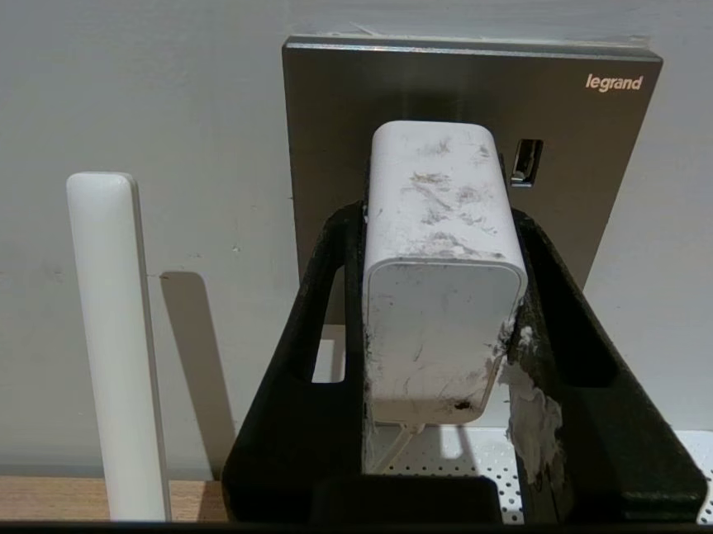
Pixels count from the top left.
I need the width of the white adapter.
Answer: ~30 mm
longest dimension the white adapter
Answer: ~69 mm
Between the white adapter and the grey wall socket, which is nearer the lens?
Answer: The white adapter
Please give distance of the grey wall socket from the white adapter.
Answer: ~67 mm
